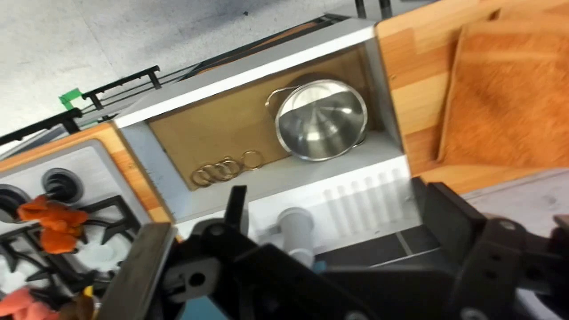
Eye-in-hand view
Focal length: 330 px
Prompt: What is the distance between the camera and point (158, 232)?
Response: 110 mm

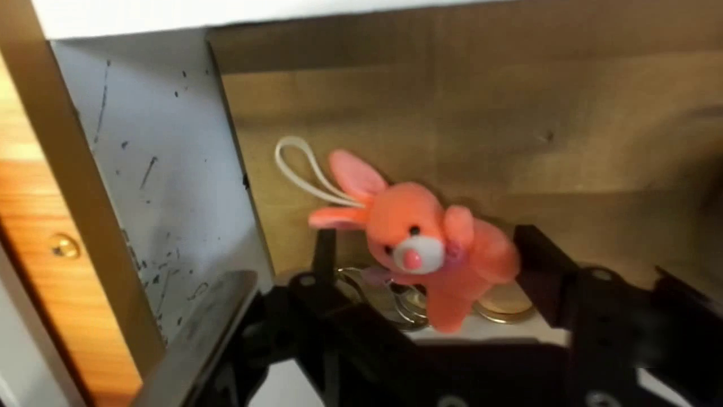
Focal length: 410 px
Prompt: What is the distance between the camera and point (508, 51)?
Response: 141 mm

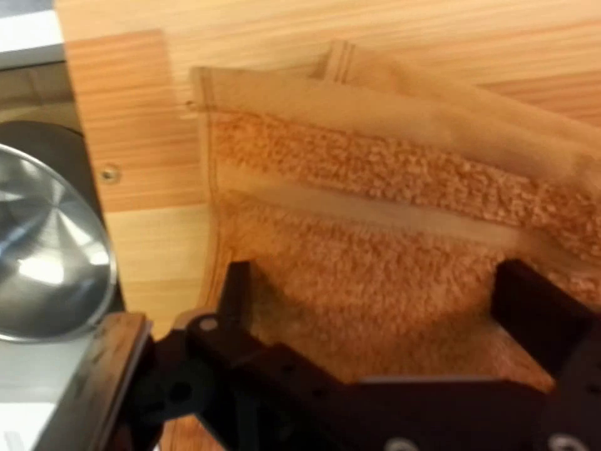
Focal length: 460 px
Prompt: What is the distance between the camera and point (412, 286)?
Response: 152 mm

